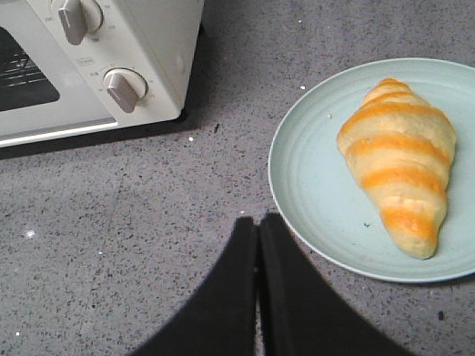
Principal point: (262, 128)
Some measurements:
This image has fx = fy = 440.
Input: Report the vector from the camera to the bread as three numbers in cm, with axes x right, y down, z forward.
Output: 9.4, 1.0, 31.0
